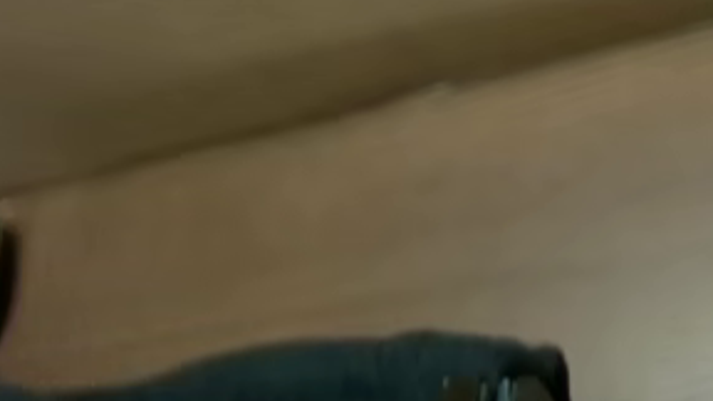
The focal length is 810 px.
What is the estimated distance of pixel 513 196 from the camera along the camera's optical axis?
0.588 m

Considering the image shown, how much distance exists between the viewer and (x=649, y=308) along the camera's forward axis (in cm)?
50.9

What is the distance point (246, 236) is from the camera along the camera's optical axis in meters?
0.690

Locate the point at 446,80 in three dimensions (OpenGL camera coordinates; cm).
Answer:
(7.6, 9.9, -66.0)

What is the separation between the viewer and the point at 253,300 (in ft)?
2.164

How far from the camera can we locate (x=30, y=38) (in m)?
0.615

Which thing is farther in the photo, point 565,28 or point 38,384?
point 38,384

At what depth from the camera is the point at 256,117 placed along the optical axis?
71.5 centimetres

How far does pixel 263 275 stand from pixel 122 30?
214 millimetres

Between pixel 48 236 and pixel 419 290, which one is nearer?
pixel 419 290

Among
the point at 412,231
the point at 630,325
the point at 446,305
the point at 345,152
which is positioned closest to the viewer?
the point at 630,325

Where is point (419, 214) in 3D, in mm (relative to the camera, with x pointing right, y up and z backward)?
(50, -10, -621)

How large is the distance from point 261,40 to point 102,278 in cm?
26.7

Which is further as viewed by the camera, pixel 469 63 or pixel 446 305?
pixel 469 63

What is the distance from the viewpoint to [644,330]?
505 mm

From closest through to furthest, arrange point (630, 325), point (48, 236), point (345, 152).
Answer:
1. point (630, 325)
2. point (345, 152)
3. point (48, 236)

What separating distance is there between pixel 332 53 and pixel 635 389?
0.330 meters

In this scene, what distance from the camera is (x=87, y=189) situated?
2.625ft

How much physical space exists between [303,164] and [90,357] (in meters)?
0.233

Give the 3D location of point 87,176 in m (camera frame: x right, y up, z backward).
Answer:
(-0.247, 0.024, -0.807)

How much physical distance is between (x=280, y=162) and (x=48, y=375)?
0.843ft

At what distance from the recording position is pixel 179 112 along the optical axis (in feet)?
2.318

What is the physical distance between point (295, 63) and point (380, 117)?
0.278ft
